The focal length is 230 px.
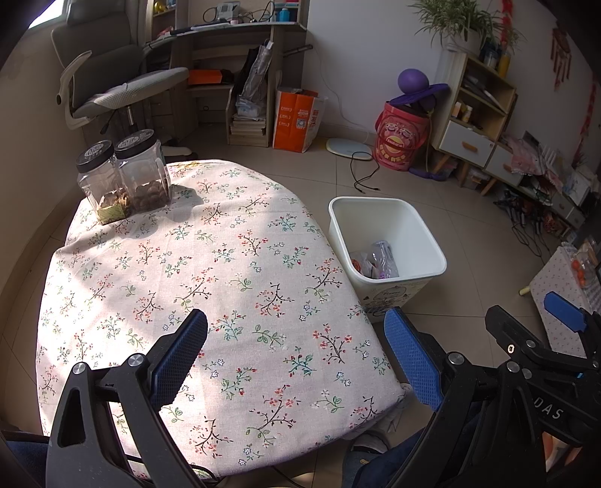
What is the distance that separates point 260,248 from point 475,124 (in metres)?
1.449

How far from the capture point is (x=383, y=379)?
0.858ft

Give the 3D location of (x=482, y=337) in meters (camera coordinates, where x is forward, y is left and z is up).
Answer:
(0.560, -0.645, -0.308)

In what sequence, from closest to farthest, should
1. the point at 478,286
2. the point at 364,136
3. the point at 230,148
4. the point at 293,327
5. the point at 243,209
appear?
the point at 293,327 → the point at 243,209 → the point at 478,286 → the point at 230,148 → the point at 364,136

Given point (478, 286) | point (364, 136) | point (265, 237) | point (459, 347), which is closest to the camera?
point (265, 237)

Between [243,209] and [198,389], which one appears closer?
[198,389]

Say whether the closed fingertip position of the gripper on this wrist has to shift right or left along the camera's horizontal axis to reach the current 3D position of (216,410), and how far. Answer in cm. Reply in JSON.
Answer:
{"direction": "left", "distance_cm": 9.6}

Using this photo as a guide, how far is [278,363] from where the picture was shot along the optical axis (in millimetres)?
271

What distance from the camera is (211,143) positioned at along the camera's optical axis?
1208 millimetres

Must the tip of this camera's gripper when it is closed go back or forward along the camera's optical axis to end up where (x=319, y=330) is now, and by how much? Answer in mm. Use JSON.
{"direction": "forward", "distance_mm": 175}

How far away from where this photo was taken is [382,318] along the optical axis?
567mm

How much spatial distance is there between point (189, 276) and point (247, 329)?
13.1cm

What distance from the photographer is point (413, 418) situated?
0.427 metres

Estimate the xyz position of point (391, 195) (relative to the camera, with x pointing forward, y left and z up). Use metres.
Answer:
(1.005, -0.449, 0.248)

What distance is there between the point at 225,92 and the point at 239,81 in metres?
0.245

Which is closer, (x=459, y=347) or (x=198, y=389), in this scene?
(x=198, y=389)

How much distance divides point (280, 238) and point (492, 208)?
1532mm

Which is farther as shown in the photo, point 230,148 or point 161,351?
point 230,148

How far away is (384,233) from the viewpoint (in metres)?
0.579

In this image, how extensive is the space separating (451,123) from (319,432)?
1.364 m

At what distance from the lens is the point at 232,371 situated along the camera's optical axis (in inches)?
10.12

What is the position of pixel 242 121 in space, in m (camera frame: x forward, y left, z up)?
(1.101, 0.294, 0.695)

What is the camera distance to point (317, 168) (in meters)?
1.087

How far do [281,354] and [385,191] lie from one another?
956 millimetres

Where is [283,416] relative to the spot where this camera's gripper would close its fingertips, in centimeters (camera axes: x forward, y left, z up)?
(9.5, 1.6, -16.9)

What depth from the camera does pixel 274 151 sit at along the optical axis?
1175 millimetres

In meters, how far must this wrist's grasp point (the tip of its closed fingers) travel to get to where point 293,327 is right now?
0.191
